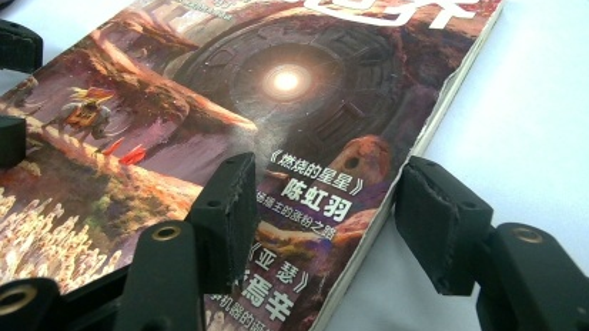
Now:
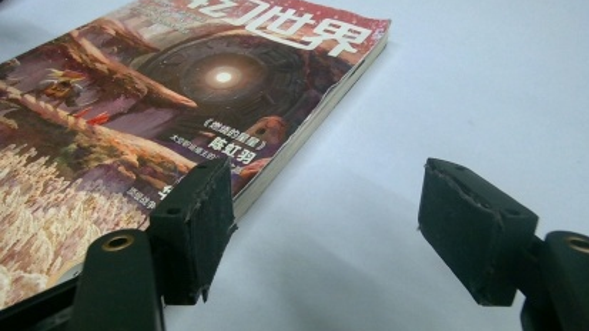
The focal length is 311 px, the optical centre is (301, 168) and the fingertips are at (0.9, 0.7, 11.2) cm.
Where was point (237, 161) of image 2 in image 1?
[325, 217]
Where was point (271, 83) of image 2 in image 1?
[354, 84]
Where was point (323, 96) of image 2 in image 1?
[439, 92]
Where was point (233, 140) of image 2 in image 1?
[314, 182]
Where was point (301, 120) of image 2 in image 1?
[413, 137]
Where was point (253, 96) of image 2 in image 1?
[332, 108]
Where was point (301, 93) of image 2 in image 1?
[402, 93]
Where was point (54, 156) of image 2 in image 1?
[85, 215]
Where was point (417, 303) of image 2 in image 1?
out of view
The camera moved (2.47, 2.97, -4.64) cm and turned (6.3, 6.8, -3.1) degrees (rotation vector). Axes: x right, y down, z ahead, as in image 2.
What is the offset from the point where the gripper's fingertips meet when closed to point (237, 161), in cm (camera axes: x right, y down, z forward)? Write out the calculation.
Same point in image 1: (325, 217)
Lens distortion: small
With the camera's turn undone = (325, 217) rotated by (-6.3, -6.8, 3.1) degrees = (284, 253)
Shift in y = 253 − 161 = 92 px
Pixels from centre = 253 − 168 = 85 px
Depth = (focal length × move down − pixels from centre × move ahead) ÷ shift = (311 × 2.97 − 85 × (-4.64)) ÷ 92 = (923.67 − (-394.4)) ÷ 92 = 1318.07 ÷ 92 = 14.3 cm
Right of the camera = (x − centre x) × depth ÷ focal length = (237 − 301) × 14.3 ÷ 311 = -2.9 cm
Down from the camera = (y − centre y) × depth ÷ focal length = (161 − 168) × 14.3 ÷ 311 = -0.3 cm
From the fingertips = (right, down, depth) − fingertips = (-2.9, -0.3, 14.3) − (0.9, 0.7, 11.2) = (-3.8, -1.0, 3.1) cm
Is that point where the fingertips would close? no
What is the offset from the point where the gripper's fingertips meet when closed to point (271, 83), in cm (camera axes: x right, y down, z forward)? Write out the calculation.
Same point in image 1: (354, 84)
Lens distortion: small
With the camera's turn undone = (354, 84) rotated by (-6.3, -6.8, 3.1) degrees = (319, 123)
Shift in x = 319 − 271 = 48 px
Pixels from centre = 319 − 301 = 18 px
Depth = (focal length × move right − pixels from centre × move ahead) ÷ shift = (311 × 2.47 − 18 × (-4.64)) ÷ 48 = (768.17 − (-83.52)) ÷ 48 = 851.69 ÷ 48 = 17.7 cm
Right of the camera = (x − centre x) × depth ÷ focal length = (271 − 301) × 17.7 ÷ 311 = -1.7 cm
Down from the camera = (y − centre y) × depth ÷ focal length = (83 − 168) × 17.7 ÷ 311 = -4.8 cm
From the fingertips = (right, down, depth) − fingertips = (-1.7, -4.8, 17.7) − (0.9, 0.7, 11.2) = (-2.6, -5.5, 6.5) cm
Is that point where the fingertips would close? no
